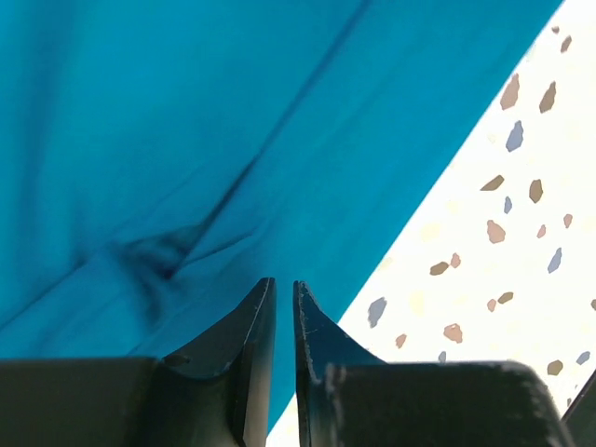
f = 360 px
Q: Work out how far the surface at column 191, row 211 is from the surface at column 301, row 15. Answer in m. Return JSON.
A: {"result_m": 0.100}
Q: Work out how far the surface at column 426, row 340 is from the surface at column 245, row 135. Answer in m. Return JSON.
A: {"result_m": 0.173}
Q: Work out how far the surface at column 63, row 182 is from the surface at column 99, row 303. Answer in m. Return JSON.
A: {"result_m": 0.052}
Q: Say the depth of the surface at column 63, row 182. Answer in m. Return JSON.
A: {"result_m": 0.143}
Q: camera distance: the surface at column 426, row 340 less than the surface at column 264, row 422? Return JSON.
A: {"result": false}
Q: depth from camera for the surface at column 301, row 15
Answer in m. Return JSON.
A: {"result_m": 0.159}
